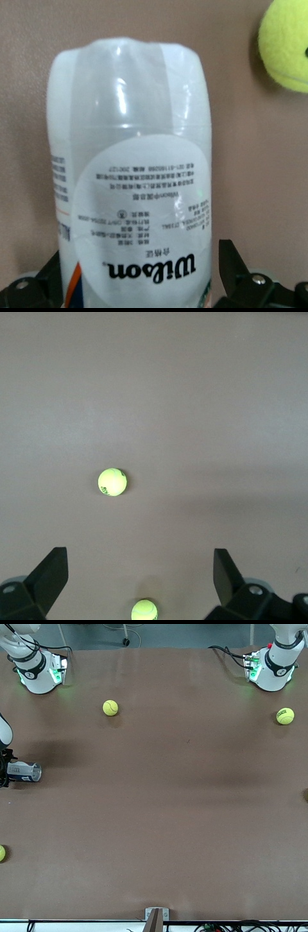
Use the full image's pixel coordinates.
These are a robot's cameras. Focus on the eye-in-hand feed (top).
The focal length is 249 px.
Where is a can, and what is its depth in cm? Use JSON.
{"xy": [131, 186], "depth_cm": 9.2}
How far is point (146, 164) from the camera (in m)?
0.092
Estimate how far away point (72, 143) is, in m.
0.092
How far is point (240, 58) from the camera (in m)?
0.173
